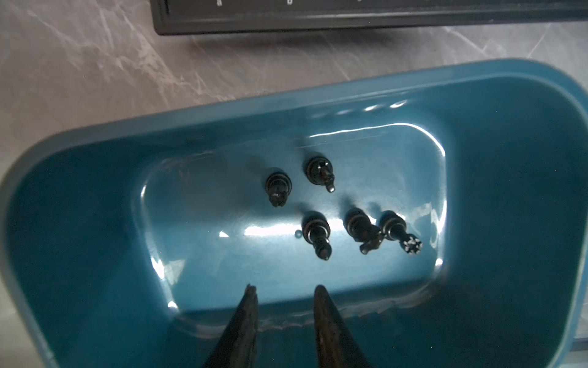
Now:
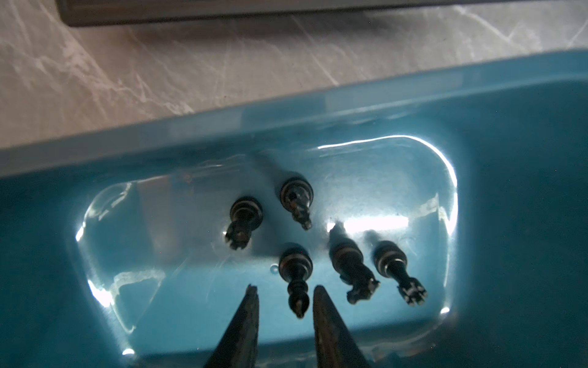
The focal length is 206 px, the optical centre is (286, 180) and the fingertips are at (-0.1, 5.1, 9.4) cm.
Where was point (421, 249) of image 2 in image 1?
[417, 217]
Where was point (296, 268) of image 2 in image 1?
[317, 229]
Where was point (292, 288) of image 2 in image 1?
[316, 242]
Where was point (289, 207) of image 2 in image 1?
[319, 173]
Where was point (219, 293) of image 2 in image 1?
[251, 254]
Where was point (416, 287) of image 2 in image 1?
[414, 239]
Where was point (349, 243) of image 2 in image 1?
[359, 211]
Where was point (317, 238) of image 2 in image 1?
[334, 207]
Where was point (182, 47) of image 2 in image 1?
[233, 51]
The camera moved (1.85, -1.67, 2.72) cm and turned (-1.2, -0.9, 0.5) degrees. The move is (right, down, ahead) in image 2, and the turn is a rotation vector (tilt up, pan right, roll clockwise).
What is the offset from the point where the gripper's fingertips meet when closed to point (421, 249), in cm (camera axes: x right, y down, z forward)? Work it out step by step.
Match in image 1: (417, 217)
Lens distortion: small
Without the rotation = (417, 217) rotated by (1.2, 0.9, -0.5) degrees = (421, 212)
Shift in y = 212 - 249 = -37 px
Pixels from centre = 212 - 180 = 32 px
Depth = (focal length · move down - pixels from centre · move ahead) / shift = (206 · (-1.67) - 32 · 2.72) / (-37) = (-344.02 - 87.04) / (-37) = -431.06 / (-37) = 11.7 cm
Right of the camera ≈ 7.7 cm
Down from the camera ≈ 3.6 cm
Offset = (right, down, depth) - fingertips = (7.7, 3.6, 11.7) - (-0.1, 5.1, 9.4) = (7.8, -1.5, 2.3) cm
Between the fingers? no
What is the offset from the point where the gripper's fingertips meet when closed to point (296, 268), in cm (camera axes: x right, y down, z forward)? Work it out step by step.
Match in image 1: (317, 229)
Lens distortion: small
Without the rotation = (317, 229) rotated by (1.2, 0.9, -0.5) degrees = (321, 224)
Shift in y = 224 - 268 = -44 px
Pixels from centre = 224 - 180 = 44 px
Depth = (focal length · move down - pixels from centre · move ahead) / shift = (206 · (-1.67) - 44 · 2.72) / (-44) = (-344.02 - 119.68) / (-44) = -463.7 / (-44) = 10.5 cm
Right of the camera ≈ 0.5 cm
Down from the camera ≈ 4.2 cm
Offset = (right, down, depth) - fingertips = (0.5, 4.2, 10.5) - (-0.1, 5.1, 9.4) = (0.6, -0.9, 1.1) cm
Between the fingers? maybe
